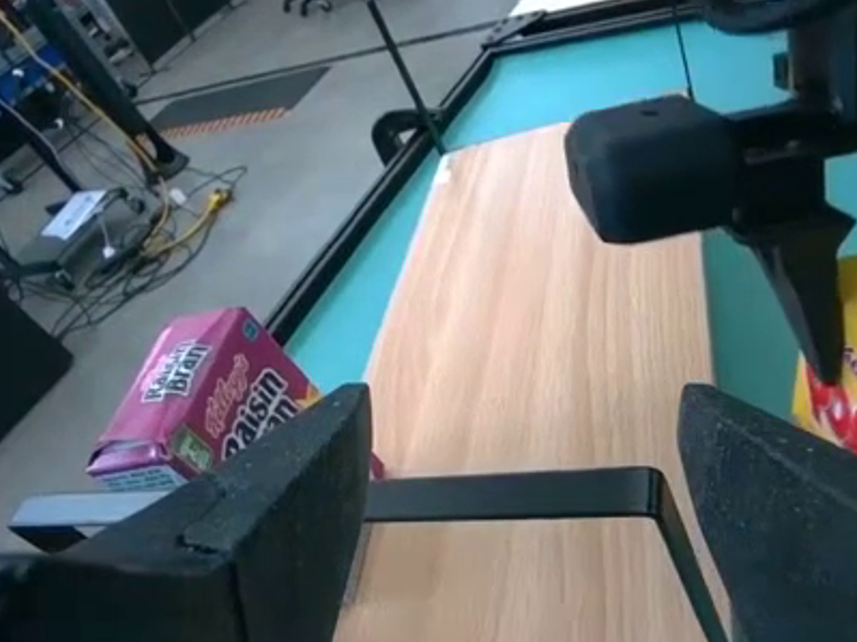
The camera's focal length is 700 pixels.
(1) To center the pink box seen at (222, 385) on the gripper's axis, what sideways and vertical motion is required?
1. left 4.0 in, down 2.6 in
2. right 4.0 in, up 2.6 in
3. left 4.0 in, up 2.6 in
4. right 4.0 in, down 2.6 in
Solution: 1.
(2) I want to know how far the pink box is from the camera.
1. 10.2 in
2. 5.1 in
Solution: 1.
